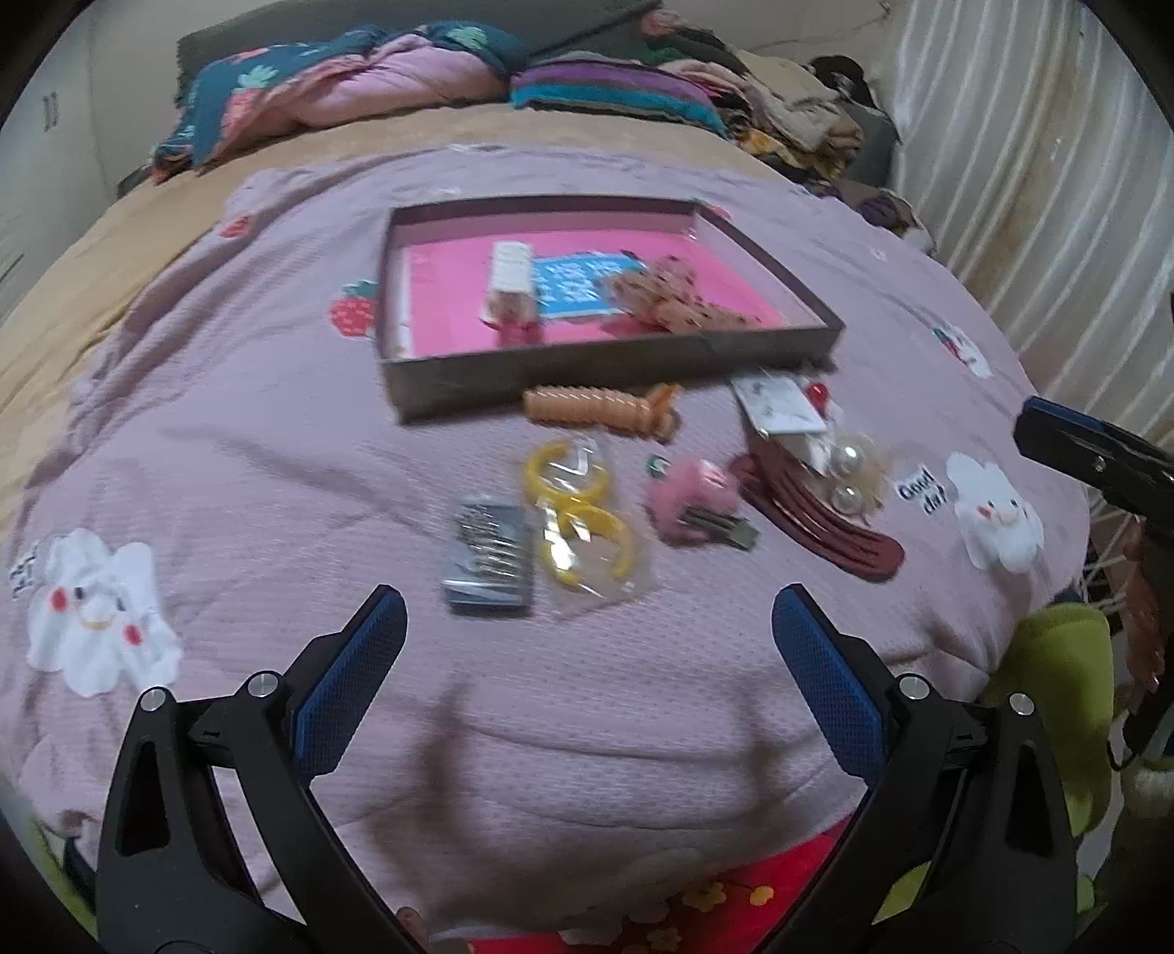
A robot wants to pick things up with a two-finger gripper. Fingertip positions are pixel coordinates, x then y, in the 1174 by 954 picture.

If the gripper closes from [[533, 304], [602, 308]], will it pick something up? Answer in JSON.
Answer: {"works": false, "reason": "finger_hits_object"}

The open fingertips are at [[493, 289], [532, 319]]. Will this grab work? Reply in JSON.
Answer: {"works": false, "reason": "too_narrow"}

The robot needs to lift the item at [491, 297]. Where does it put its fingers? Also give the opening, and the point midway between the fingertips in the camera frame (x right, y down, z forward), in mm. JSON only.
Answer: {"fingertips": [[474, 302], [548, 303]], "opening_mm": 48, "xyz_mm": [-48, -106, 276]}

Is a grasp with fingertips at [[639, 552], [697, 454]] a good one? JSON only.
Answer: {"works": true}

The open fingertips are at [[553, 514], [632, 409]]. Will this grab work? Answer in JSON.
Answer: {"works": false, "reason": "misses"}

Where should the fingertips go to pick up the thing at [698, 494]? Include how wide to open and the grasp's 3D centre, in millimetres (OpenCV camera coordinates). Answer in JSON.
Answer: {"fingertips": [[643, 569], [710, 453]], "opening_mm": 76, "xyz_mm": [43, 17, 201]}

